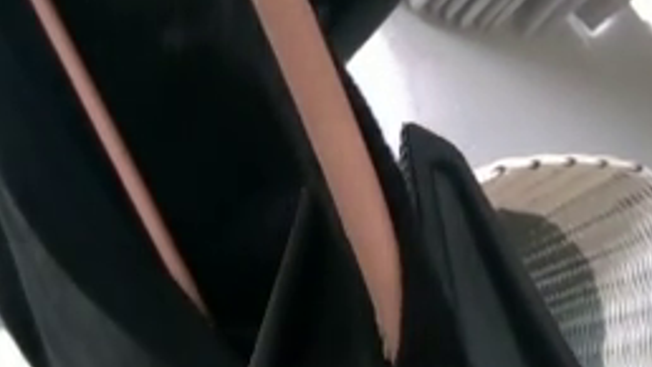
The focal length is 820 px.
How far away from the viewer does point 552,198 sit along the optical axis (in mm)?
840

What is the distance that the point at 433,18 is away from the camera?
127.9cm

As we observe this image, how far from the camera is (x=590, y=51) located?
1372mm

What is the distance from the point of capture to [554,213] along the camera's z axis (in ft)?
2.88

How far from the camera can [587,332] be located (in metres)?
0.91

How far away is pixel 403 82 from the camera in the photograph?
1235mm

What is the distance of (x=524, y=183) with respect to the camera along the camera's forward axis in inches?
30.44

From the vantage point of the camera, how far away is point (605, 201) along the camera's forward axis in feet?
2.75

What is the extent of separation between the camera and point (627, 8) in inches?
55.95
